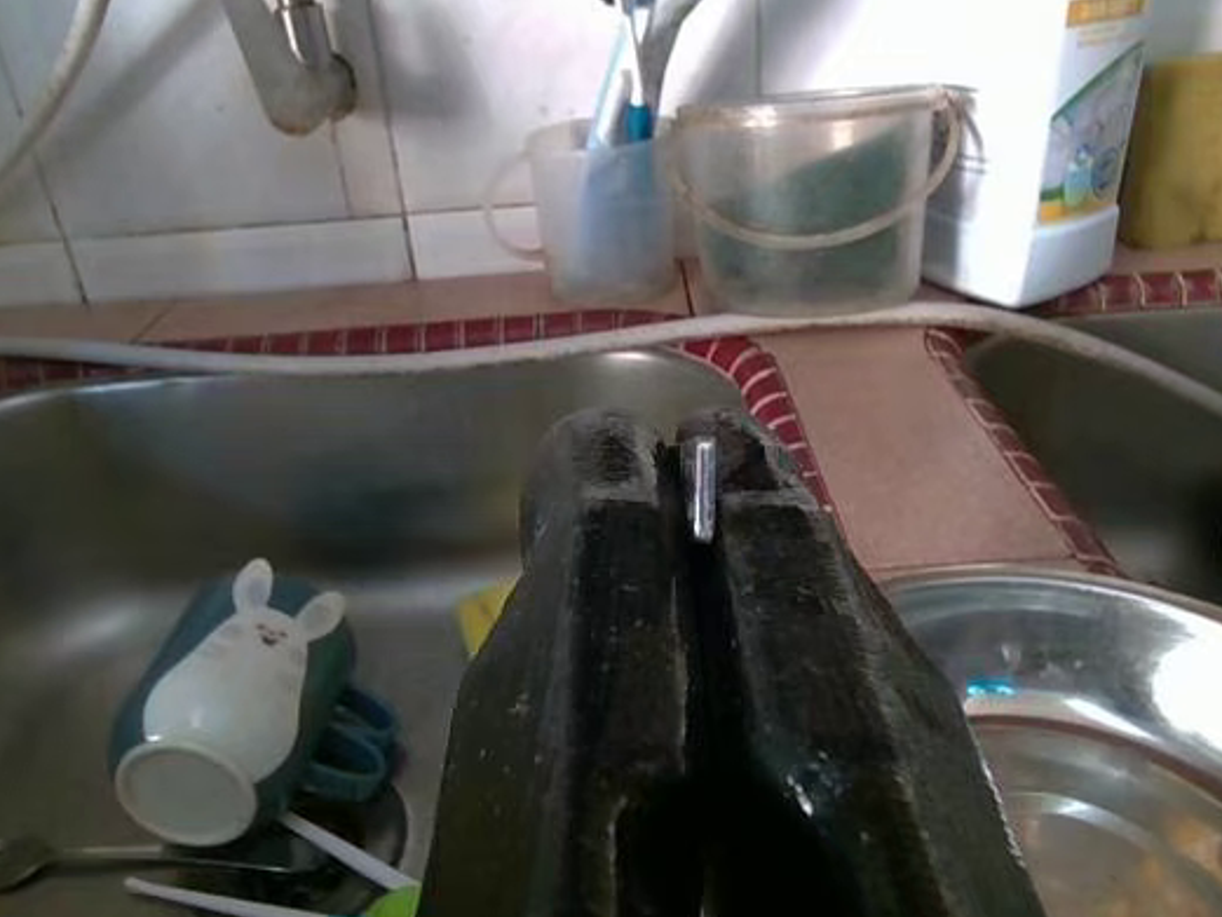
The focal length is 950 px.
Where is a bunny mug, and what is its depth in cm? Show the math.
Position in the image: (245, 716)
Endpoints: (110, 742), (351, 666)
Apparent size = √((351 − 110)² + (742 − 666)²) = 253 px
Physical size ≈ 10.1 cm
Depth = focal length × physical size ÷ apparent size = 950 × 10.1 ÷ 253 = 37.9 cm
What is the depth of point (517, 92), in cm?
48.4
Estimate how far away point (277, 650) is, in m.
0.398
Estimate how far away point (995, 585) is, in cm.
21.7
